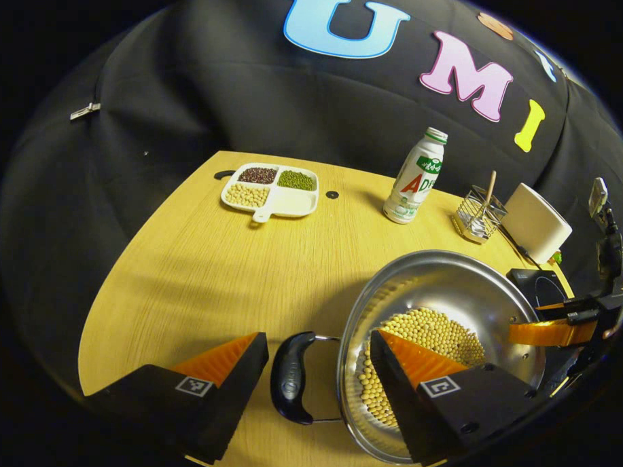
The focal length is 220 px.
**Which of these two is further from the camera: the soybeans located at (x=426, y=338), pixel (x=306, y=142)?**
pixel (x=306, y=142)

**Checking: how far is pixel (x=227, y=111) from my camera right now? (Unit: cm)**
around 46.2 centimeters

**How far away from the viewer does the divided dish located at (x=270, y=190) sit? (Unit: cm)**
around 34.3 centimeters

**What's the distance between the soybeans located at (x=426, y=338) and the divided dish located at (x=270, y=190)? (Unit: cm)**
around 33.0 centimeters

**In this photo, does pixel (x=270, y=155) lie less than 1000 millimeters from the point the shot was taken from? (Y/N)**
Y

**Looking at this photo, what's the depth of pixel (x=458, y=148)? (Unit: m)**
around 0.566 meters

